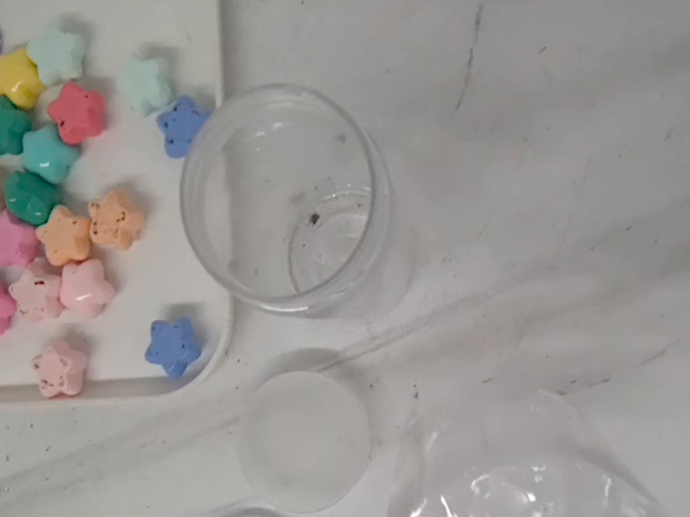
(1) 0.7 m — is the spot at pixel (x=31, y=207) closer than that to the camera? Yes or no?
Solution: Yes
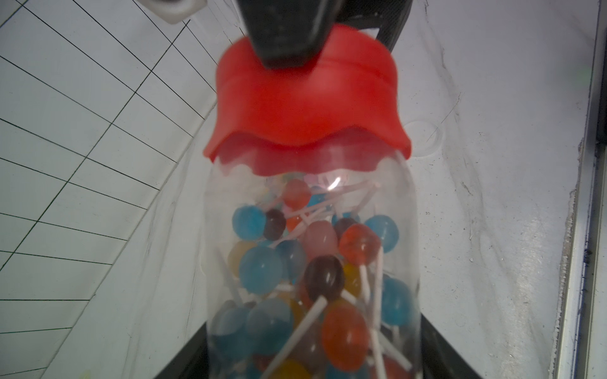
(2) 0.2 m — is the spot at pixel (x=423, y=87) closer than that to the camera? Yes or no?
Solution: No
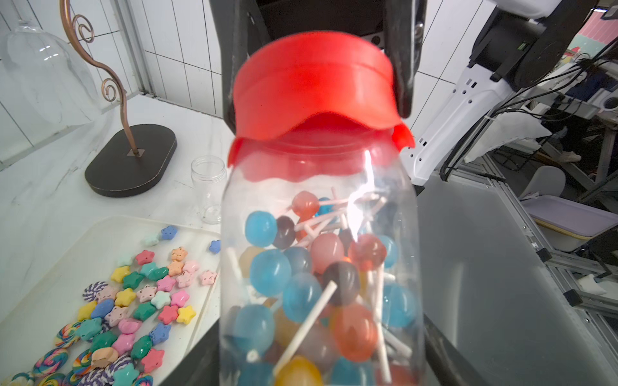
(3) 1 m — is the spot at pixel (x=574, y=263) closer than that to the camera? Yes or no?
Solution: Yes
